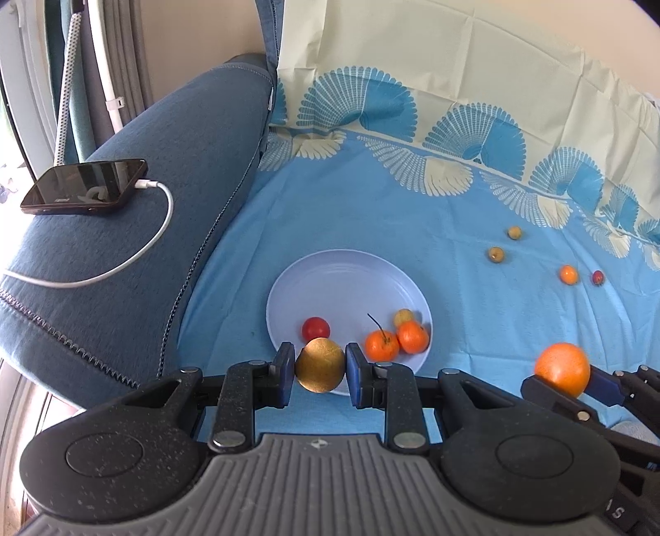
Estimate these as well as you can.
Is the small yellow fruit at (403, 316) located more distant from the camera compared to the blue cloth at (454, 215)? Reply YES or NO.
NO
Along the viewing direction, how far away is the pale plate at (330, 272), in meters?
0.399
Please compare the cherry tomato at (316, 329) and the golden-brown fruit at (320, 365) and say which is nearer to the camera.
golden-brown fruit
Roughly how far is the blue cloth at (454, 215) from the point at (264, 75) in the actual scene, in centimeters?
48.7
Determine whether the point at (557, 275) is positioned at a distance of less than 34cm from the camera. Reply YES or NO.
NO
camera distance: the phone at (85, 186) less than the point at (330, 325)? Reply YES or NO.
YES
